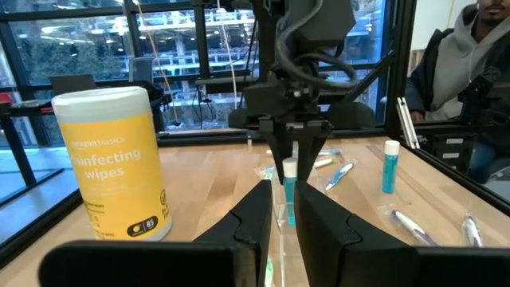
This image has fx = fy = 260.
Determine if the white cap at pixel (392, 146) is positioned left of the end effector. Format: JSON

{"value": false}

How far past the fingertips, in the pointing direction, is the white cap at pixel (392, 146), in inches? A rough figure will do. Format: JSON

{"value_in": 13}

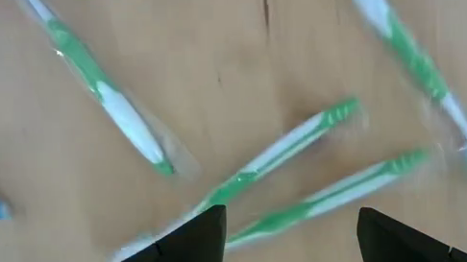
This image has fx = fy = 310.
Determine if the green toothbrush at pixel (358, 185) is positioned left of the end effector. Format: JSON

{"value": false}

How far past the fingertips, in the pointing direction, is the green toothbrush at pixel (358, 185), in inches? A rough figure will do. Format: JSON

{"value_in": 3}

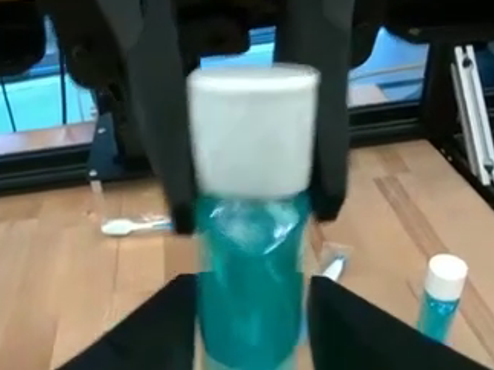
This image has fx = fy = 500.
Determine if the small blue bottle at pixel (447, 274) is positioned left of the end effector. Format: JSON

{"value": false}

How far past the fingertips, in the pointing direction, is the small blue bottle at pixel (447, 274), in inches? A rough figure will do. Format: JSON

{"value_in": 7}

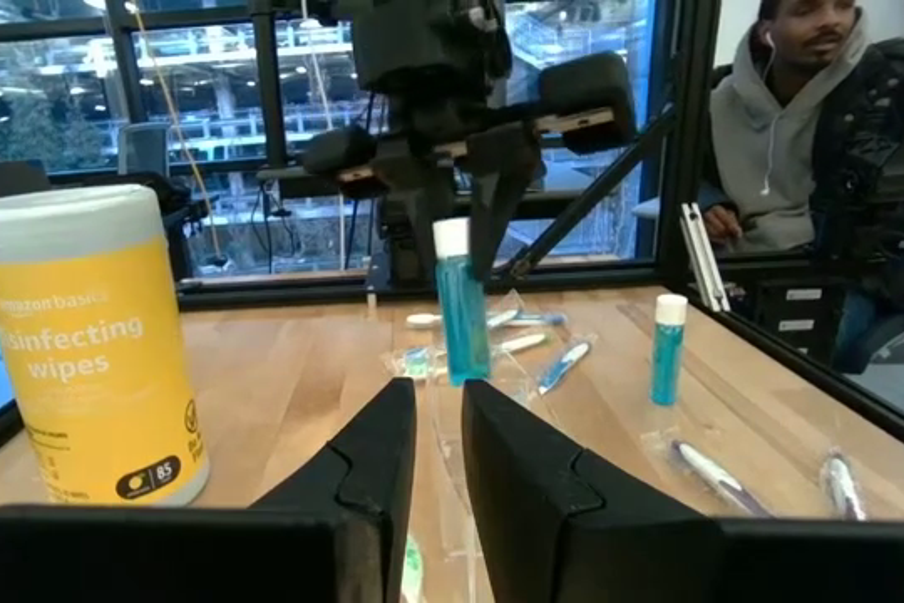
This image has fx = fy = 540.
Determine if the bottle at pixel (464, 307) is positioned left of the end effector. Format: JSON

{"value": false}

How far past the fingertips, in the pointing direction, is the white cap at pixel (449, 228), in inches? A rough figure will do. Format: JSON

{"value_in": 8}

